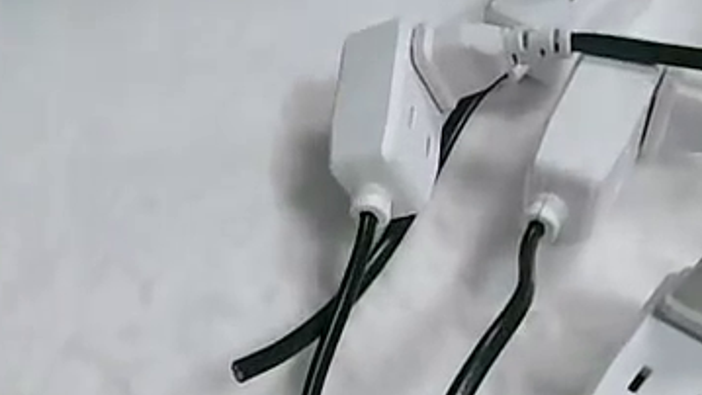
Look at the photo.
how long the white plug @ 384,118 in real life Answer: Roughly 5.0 cm.
